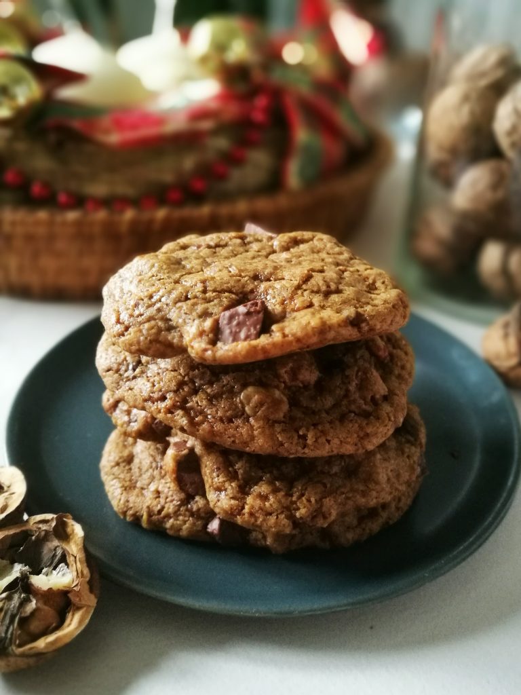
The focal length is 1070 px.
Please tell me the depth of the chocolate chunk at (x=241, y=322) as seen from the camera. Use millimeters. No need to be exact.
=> ~281 millimetres
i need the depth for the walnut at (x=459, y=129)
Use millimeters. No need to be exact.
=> ~422 millimetres
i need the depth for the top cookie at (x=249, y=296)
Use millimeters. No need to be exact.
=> ~294 millimetres
